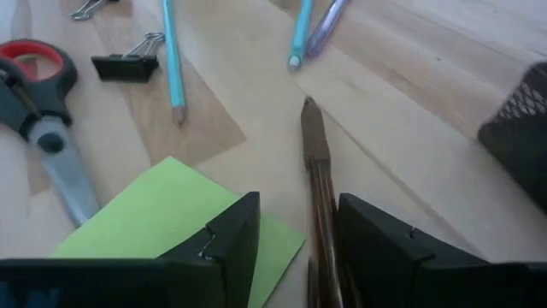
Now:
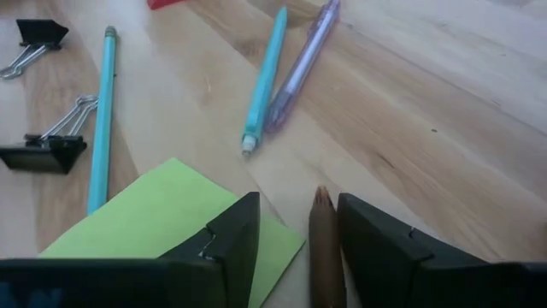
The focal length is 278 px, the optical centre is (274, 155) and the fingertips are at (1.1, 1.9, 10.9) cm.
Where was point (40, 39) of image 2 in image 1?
out of view
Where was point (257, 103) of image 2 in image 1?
[300, 30]
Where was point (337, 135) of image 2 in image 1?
[362, 61]
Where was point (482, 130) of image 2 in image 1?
[477, 60]
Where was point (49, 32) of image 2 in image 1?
out of view
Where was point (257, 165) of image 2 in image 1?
[301, 79]
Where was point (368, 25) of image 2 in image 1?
out of view
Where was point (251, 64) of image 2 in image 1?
[287, 14]
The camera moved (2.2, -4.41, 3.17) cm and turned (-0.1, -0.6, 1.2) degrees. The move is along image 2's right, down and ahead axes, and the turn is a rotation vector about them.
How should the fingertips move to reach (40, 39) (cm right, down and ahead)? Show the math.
In image 1: out of view, so can't triangulate
Depth ≈ 17.5 cm
Right of the camera ≈ -14.9 cm
Down from the camera ≈ -7.4 cm
From the fingertips = (right, down, depth) − fingertips = (-14.9, -7.4, 17.5) − (1.1, 1.9, 10.9) = (-16.0, -9.3, 6.6) cm
Is that point where the fingertips would close? no
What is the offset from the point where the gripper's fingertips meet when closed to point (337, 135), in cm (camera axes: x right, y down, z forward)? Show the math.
In image 1: (362, 61)
Lens distortion: small
With the camera's turn undone = (362, 61) rotated by (0.1, 0.6, -1.2) degrees = (363, 58)
Shift in y = 58 − 135 = -77 px
Pixels from centre = 58 − 155 = -97 px
Depth = (focal length × move down − pixels from centre × move ahead) / shift = (278 × (-4.41) − (-97) × 3.17) / (-77) = (-1225.98 − (-307.49)) / (-77) = -918.49 / (-77) = 11.9 cm
Right of the camera = (x − centre x) × depth / focal length = (337 − 274) × 11.9 / 278 = 2.7 cm
Down from the camera = (y − centre y) × depth / focal length = (135 − 155) × 11.9 / 278 = -0.9 cm
From the fingertips = (right, down, depth) − fingertips = (2.7, -0.9, 11.9) − (1.1, 1.9, 10.9) = (1.6, -2.8, 1.0) cm
Is that point where the fingertips would close? no
